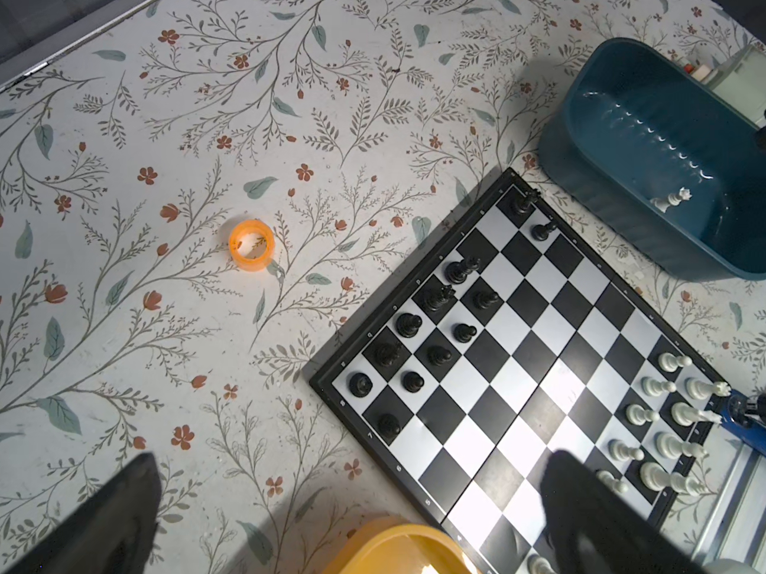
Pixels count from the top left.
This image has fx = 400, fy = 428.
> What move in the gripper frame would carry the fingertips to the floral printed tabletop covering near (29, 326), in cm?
25.0 to the left, then 10.5 down, then 19.6 forward
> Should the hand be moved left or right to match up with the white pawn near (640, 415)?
right
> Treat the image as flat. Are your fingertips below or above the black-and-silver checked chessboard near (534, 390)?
below
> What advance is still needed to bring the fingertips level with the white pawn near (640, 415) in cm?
18.1
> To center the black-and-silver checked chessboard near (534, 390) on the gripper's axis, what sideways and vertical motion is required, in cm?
16.1 to the right, then 17.0 down
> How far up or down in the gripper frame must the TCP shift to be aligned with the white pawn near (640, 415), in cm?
18.7 down
